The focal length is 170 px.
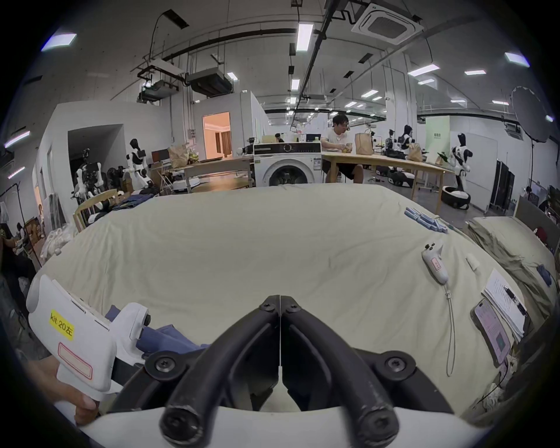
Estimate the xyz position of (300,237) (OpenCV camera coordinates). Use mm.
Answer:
(54, 36, 440)

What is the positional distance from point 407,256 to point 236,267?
41.0 cm

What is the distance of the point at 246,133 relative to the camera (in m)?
5.474

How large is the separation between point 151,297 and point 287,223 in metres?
0.423

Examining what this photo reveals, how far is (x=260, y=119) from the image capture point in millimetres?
6601

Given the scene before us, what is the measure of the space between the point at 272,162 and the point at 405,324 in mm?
1374

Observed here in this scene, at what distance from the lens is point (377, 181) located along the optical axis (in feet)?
12.231

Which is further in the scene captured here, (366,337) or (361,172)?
(361,172)

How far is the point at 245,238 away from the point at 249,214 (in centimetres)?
17.7

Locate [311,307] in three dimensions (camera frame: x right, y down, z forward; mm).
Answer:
(51, 134, 244)

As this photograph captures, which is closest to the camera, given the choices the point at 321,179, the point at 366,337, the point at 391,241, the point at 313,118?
the point at 366,337

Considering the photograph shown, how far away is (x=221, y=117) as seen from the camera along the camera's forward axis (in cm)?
537.8

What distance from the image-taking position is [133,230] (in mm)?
517

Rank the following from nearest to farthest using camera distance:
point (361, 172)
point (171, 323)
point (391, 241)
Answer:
point (171, 323) < point (391, 241) < point (361, 172)

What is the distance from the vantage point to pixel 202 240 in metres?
0.442

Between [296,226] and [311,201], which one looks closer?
[296,226]

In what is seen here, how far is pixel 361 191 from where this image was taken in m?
0.843

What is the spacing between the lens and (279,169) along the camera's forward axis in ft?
4.540

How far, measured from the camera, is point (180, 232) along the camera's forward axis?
49.6cm

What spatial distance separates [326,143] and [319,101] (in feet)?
22.907

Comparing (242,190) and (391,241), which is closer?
(391,241)

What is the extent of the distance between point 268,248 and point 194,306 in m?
0.215

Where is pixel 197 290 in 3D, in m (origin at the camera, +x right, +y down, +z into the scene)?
(-0.158, 0.127, 0.277)
